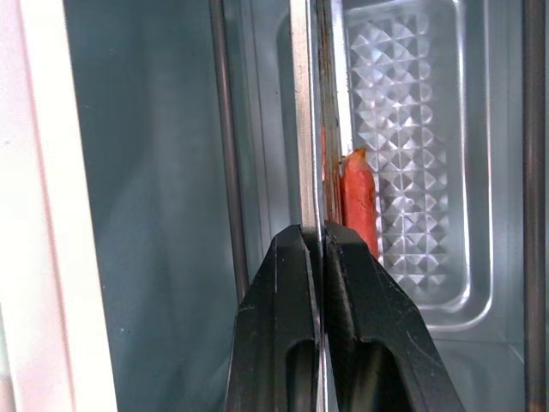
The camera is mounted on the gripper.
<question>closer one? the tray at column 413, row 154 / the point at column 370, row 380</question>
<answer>the point at column 370, row 380</answer>
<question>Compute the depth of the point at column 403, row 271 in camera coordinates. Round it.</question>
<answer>0.28 m</answer>
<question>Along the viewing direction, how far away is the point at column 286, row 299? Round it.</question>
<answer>0.06 m</answer>
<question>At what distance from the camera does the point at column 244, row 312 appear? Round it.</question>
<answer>0.06 m</answer>
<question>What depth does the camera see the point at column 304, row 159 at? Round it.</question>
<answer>0.08 m</answer>
